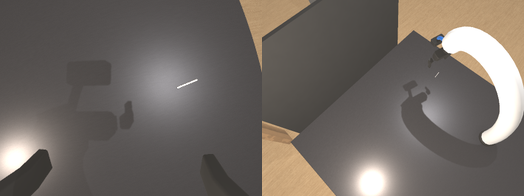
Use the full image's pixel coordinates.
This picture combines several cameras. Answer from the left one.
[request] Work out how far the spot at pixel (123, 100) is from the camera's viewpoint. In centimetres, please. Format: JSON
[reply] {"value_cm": 37.1}
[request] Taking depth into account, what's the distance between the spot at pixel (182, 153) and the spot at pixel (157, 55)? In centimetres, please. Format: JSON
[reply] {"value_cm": 20.4}
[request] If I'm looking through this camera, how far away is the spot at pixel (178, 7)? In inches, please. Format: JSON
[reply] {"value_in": 13.8}
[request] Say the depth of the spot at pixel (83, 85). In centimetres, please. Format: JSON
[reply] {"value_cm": 37.2}
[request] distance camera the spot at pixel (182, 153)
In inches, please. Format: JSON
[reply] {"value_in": 14.8}
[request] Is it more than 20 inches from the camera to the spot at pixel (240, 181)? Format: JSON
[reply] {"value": false}
